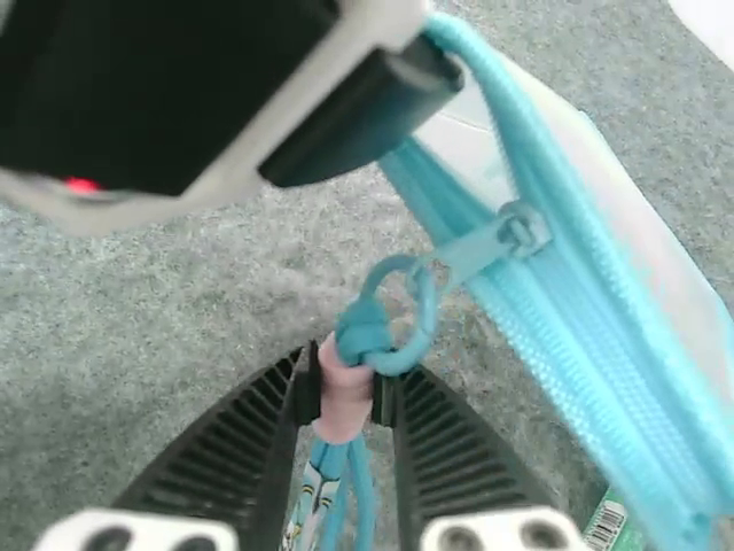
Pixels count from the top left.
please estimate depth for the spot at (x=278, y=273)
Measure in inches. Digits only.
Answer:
8.6
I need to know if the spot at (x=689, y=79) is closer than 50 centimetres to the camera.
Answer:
yes
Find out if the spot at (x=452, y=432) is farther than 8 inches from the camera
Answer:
no
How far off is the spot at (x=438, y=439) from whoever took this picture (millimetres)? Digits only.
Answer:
98
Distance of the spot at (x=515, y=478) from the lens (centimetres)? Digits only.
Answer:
8.7
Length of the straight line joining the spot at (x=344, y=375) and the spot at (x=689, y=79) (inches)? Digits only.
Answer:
14.0
